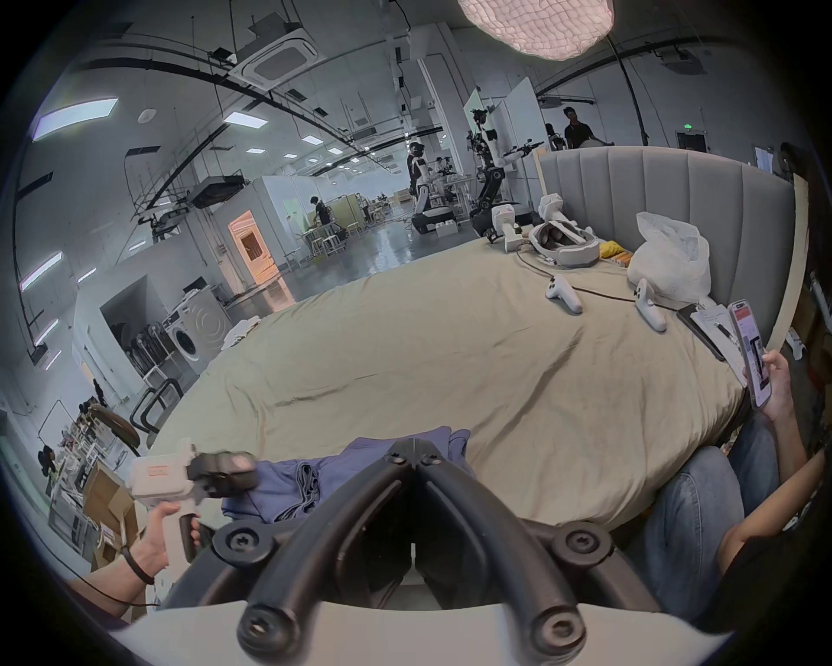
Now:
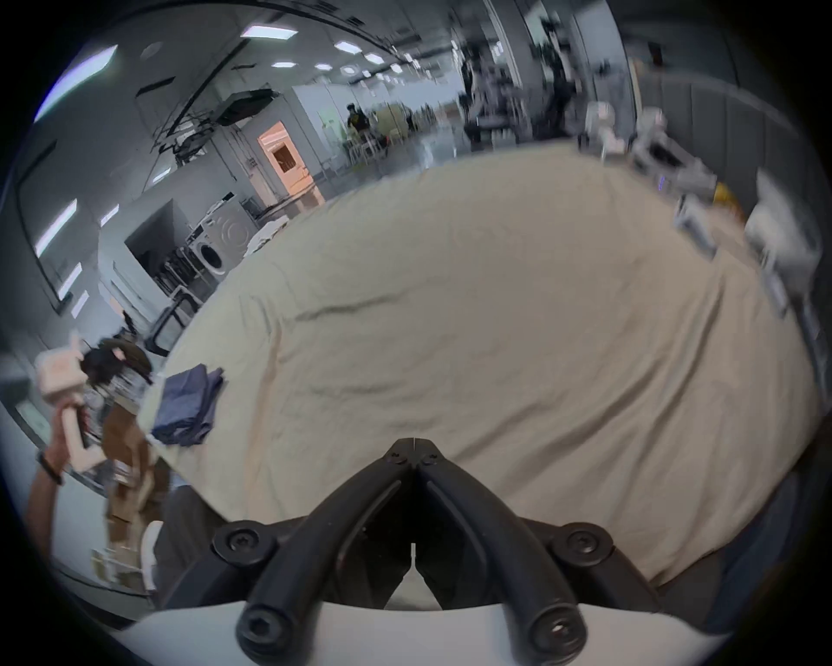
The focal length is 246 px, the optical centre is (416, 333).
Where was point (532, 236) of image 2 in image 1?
[429, 338]
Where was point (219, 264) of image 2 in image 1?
[193, 351]
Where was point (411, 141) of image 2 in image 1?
[368, 232]
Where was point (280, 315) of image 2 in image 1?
[262, 402]
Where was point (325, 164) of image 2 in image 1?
[289, 256]
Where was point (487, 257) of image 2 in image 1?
[397, 358]
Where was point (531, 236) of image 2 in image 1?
[428, 338]
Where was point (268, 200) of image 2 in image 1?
[236, 287]
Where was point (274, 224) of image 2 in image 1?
[247, 323]
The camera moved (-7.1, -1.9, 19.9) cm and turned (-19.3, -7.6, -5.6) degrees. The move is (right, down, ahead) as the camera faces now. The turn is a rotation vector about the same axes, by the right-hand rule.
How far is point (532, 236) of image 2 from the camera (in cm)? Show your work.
Match in image 1: (429, 338)
Lens distortion: too large to triangulate
Depth ~ 34.6 cm
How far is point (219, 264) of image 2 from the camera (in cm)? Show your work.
Match in image 1: (193, 351)
Lens distortion: too large to triangulate
Depth ~ 207.4 cm
